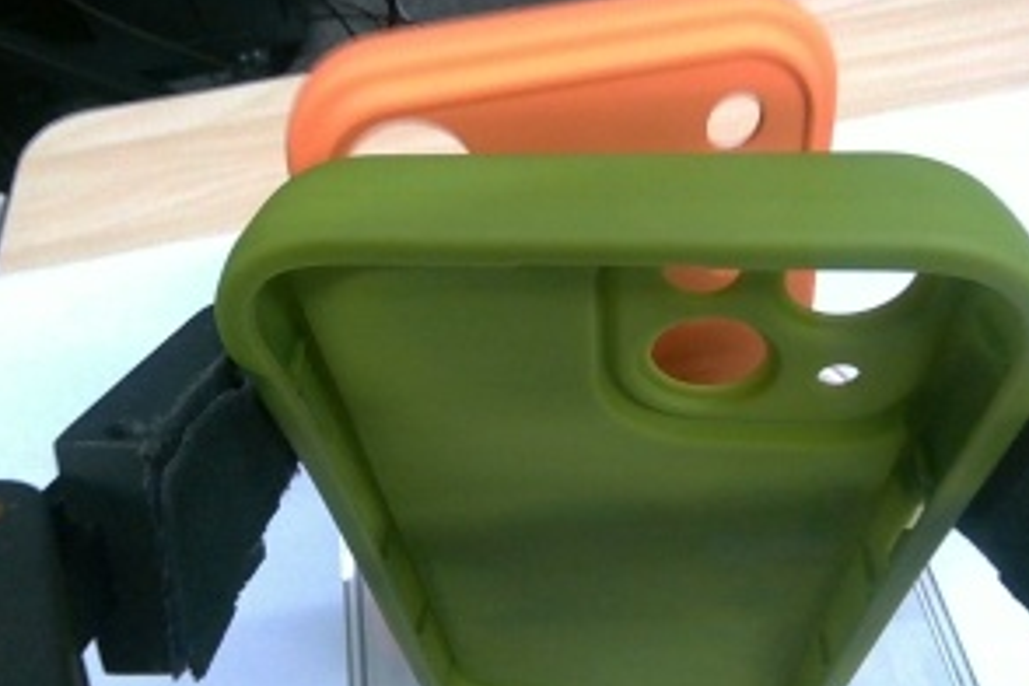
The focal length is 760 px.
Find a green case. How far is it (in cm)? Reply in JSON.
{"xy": [645, 533], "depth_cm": 9.6}
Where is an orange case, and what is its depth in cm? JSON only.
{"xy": [600, 75], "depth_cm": 9.4}
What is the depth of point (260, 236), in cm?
6.7
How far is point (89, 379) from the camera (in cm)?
24.5
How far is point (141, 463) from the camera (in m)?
0.064
